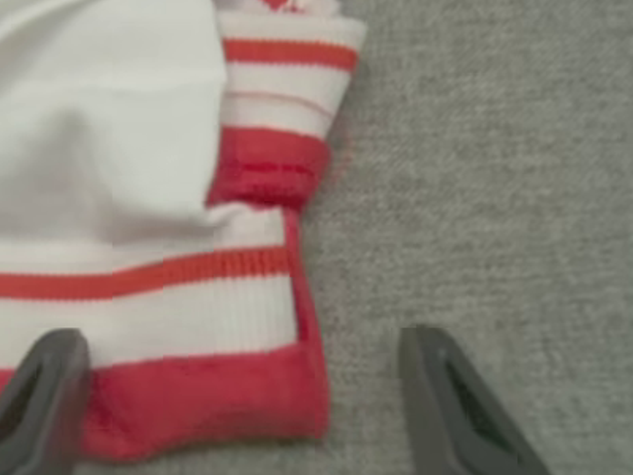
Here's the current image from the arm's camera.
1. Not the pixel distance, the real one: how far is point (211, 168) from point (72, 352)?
around 3.0 centimetres
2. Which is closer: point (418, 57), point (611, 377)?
point (611, 377)
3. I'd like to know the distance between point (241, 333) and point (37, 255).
around 3.2 centimetres
